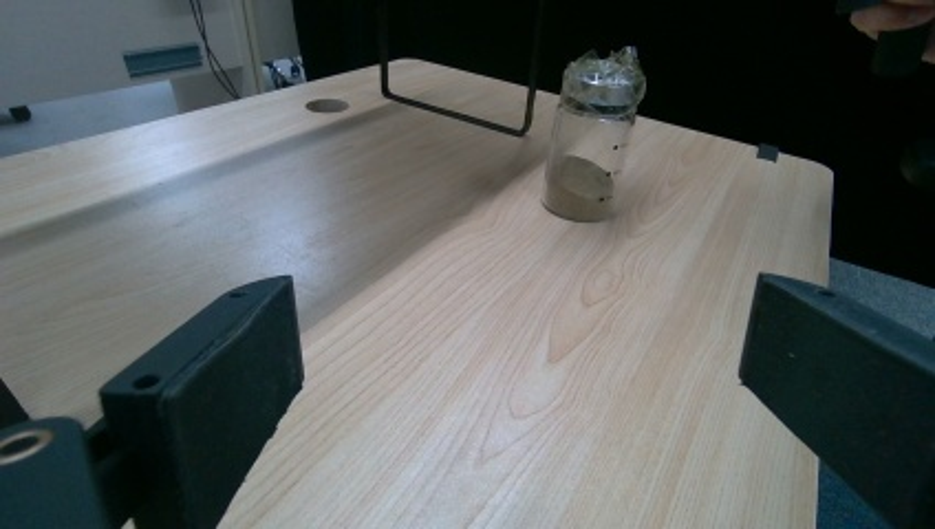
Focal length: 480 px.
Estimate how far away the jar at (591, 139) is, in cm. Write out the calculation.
Real span: about 16.5 cm
Endpoints: (575, 218), (611, 50)
Span in pixels = sqrt((611 - 575)^2 + (218 - 50)^2) = 172 px
Distance from the camera = focal length * real span / span in pixels = 480 * 16.5 / 172 = 46.0 cm
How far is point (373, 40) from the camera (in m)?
1.47
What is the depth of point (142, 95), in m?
2.17
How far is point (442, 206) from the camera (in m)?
0.50
